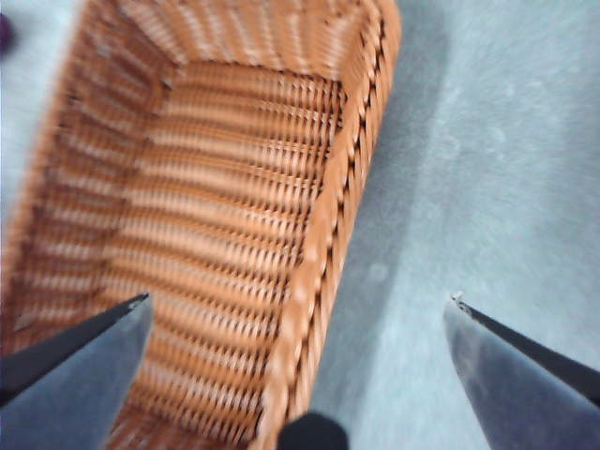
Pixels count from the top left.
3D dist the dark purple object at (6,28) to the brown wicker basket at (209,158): 21.5 cm
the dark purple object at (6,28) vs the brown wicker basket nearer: the brown wicker basket
